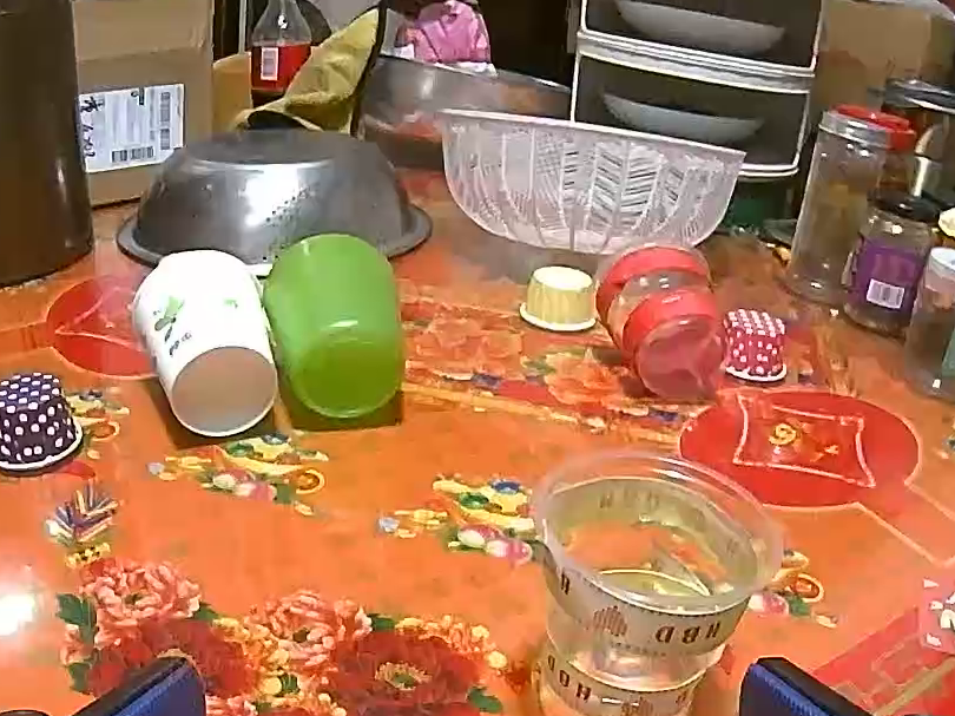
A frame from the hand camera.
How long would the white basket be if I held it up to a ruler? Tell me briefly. Roughly 211 mm.
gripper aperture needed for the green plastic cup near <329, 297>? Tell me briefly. 62 mm wide.
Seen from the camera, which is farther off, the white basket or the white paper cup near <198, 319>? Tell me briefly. The white basket, I'd say.
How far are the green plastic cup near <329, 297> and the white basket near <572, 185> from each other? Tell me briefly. It comes to 231 mm.
